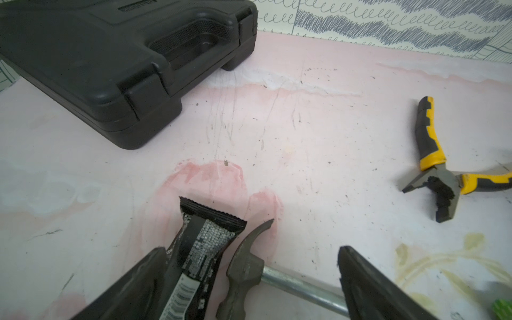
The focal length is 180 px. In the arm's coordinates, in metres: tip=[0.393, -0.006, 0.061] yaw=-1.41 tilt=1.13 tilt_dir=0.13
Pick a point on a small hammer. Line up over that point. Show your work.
Small hammer: pixel (243, 274)
Where the gripper would land: (249, 266)
Gap right in the picture ≈ -0.005 m
Gap up in the picture ≈ -0.004 m
Picture right, in the arm's axes = (cos(yaw), sin(yaw)) = (cos(-1.41), sin(-1.41)) = (0.160, -0.987)
Picture up, in the arm's axes = (-sin(yaw), cos(yaw)) = (0.987, 0.160)
Move = gap right × picture right + gap up × picture up = -0.005 × (0.160, -0.987) + (-0.004) × (0.987, 0.160) = (-0.005, 0.004) m
Goal = tip + move = (0.393, -0.006) + (-0.005, 0.004) = (0.388, -0.002) m
Distance to move = √((-0.005)² + 0.004²) = 0.006 m
Lined up before moving (within 0.02 m)? 0.006 < 0.02, so yes
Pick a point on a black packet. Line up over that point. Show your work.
Black packet: pixel (199, 249)
Where the gripper would land: (249, 266)
Gap right in the picture ≈ -0.033 m
Gap up in the picture ≈ 0.008 m
Picture right, in the arm's axes = (cos(yaw), sin(yaw)) = (cos(-1.41), sin(-1.41)) = (0.160, -0.987)
Picture up, in the arm's axes = (-sin(yaw), cos(yaw)) = (0.987, 0.160)
Move = gap right × picture right + gap up × picture up = -0.033 × (0.160, -0.987) + 0.008 × (0.987, 0.160) = (0.003, 0.034) m
Goal = tip + move = (0.393, -0.006) + (0.003, 0.034) = (0.396, 0.028) m
Distance to move = √(0.003² + 0.034²) = 0.034 m
Lined up before moving (within 0.02 m)? 0.034 ≥ 0.02, so no
